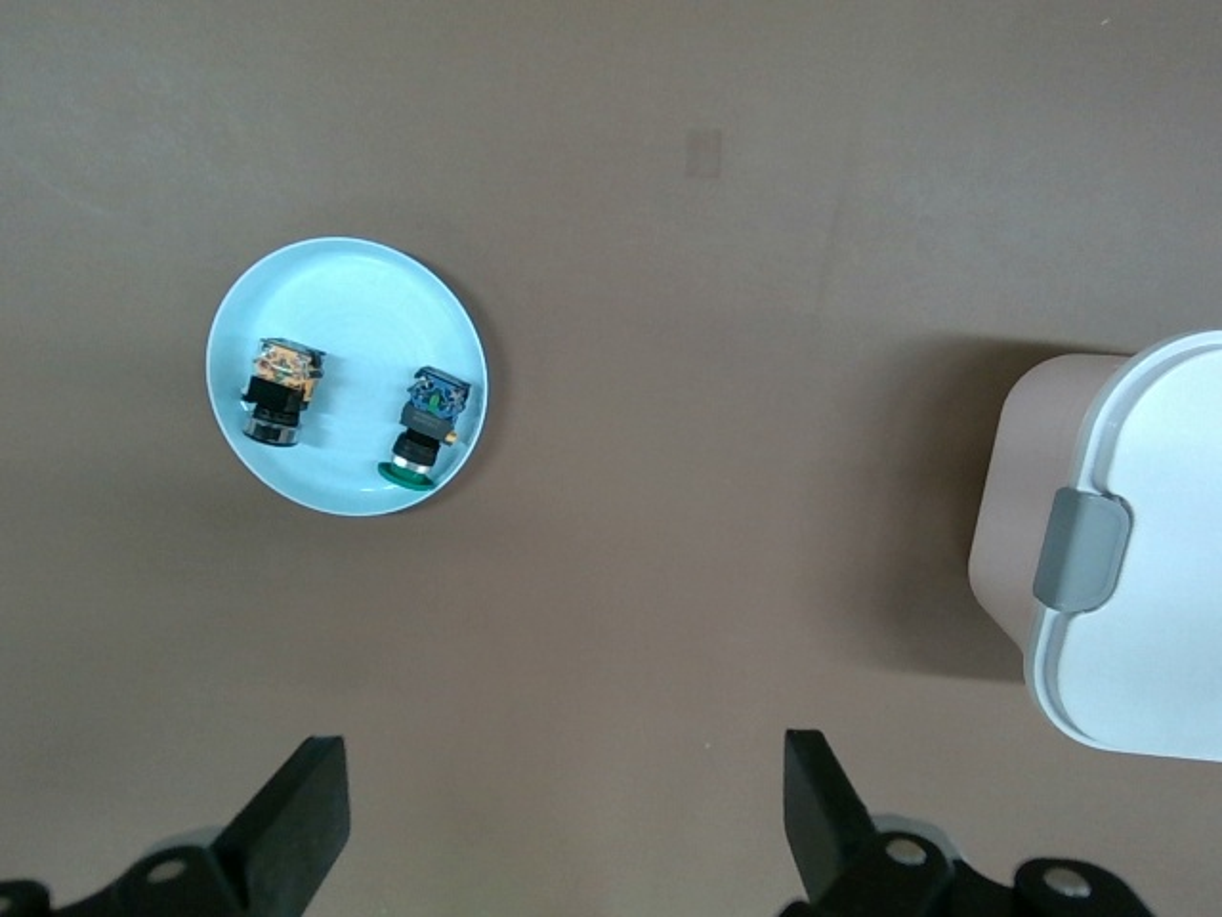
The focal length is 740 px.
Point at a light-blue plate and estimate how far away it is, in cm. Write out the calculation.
Location: (346, 297)
Endpoints: (244, 275), (449, 480)
Size in pixels = √((449 − 244)² + (480 − 275)²) = 290 px
Real size ≈ 18.5 cm
Distance = focal length × real size ÷ size in pixels = 740 × 18.5 ÷ 290 = 47.2 cm
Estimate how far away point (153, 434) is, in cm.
51.0
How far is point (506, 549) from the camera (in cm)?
53.4
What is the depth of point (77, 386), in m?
0.501
